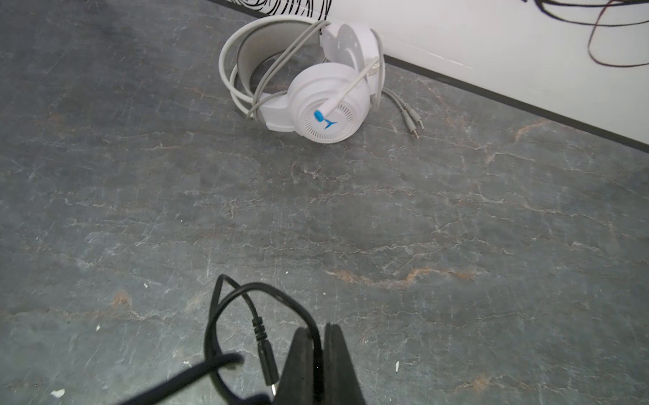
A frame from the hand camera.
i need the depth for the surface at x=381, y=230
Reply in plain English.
Depth: 0.296 m.

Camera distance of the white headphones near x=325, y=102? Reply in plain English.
About 0.252 m.

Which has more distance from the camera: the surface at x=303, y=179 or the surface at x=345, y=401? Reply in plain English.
I'd go with the surface at x=303, y=179.

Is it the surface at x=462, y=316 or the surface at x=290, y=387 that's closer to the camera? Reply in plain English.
the surface at x=290, y=387

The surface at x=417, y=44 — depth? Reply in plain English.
Around 0.400 m.

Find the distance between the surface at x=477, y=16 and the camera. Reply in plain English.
The depth is 0.344 m.

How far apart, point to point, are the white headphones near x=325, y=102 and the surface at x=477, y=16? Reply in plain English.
Somewhere around 0.275 m.

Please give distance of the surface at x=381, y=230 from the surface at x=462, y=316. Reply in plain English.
0.121 m

